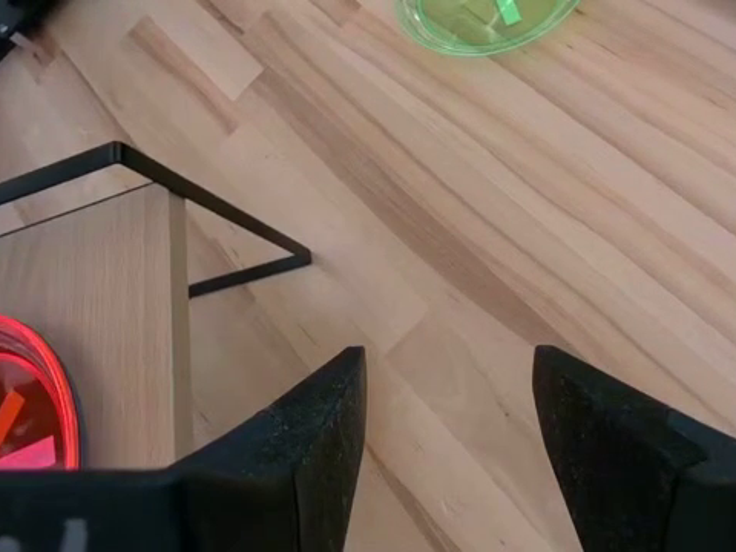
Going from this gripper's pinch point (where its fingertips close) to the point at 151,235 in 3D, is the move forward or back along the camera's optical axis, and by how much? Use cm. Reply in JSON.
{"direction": "forward", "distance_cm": 13.9}

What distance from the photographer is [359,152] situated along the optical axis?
0.40m

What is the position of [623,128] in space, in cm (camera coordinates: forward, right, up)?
(32.4, 17.4, 10.1)

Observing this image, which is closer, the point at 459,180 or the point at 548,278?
the point at 548,278

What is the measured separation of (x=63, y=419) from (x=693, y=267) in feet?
1.12

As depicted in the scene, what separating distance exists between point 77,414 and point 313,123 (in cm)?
28.3

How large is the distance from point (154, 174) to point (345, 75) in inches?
9.17

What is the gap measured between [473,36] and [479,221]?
157mm

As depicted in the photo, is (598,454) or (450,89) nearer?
(598,454)

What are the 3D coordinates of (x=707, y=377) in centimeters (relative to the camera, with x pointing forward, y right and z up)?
(26.8, 19.6, -5.9)

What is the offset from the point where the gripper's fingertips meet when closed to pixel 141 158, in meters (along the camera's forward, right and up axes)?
(0.124, -0.121, 0.072)

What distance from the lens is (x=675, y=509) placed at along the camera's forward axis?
5.7 centimetres

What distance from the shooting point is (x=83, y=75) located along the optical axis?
54.4 centimetres

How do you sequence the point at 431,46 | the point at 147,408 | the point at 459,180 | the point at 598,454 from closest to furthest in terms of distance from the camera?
the point at 598,454
the point at 147,408
the point at 459,180
the point at 431,46

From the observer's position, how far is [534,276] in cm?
32.0

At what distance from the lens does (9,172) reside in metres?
0.54

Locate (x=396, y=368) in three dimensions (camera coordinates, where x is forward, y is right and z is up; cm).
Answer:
(33.7, 2.0, -6.3)

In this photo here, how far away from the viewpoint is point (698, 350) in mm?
274

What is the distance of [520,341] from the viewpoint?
0.31m

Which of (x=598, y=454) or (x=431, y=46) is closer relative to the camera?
(x=598, y=454)

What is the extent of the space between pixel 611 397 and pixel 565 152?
11.66 inches

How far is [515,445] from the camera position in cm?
29.7

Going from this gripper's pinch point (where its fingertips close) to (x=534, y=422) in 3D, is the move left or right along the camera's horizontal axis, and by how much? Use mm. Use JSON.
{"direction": "right", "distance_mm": 83}

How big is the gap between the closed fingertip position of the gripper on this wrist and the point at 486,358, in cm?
22.0

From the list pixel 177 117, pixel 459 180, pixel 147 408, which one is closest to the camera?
pixel 147 408

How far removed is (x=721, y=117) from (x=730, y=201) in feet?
0.20

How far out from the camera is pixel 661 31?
0.33 metres
